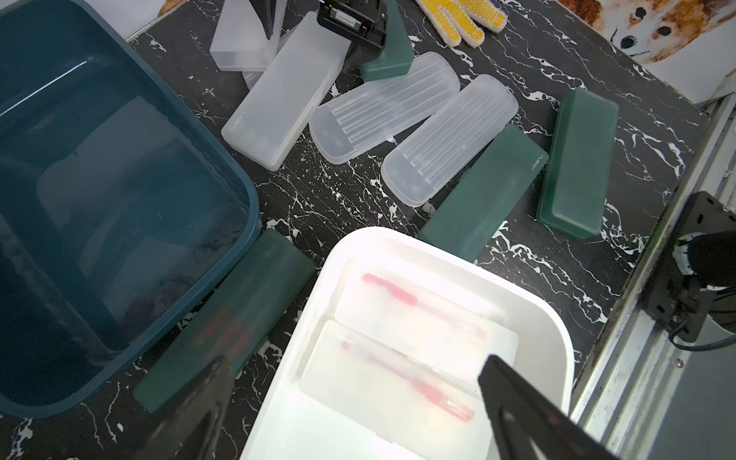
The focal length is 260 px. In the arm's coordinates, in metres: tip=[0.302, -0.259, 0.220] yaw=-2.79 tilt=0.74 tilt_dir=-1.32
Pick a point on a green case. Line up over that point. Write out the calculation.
Green case: pixel (469, 217)
Where the gripper would land: (344, 324)
Gap right in the image ~ 0.149 m
Gap up in the image ~ 0.113 m
Image right, in the arm's axes = (cos(yaw), sin(yaw)) = (cos(-2.79), sin(-2.79)) = (-0.939, -0.344)
Image up, in the arm's axes = (-sin(yaw), cos(yaw)) = (0.344, -0.939)
Move = gap right * image right + gap up * image up = 0.149 * (-0.939, -0.344) + 0.113 * (0.344, -0.939) = (-0.101, -0.157) m
New position = tip + move = (0.302, -0.259) + (-0.101, -0.157) = (0.201, -0.416) m
Length of the move = sqrt((-0.101)**2 + (-0.157)**2) = 0.187 m
Lined up before moving (within 0.02 m)? 0.187 >= 0.02, so no
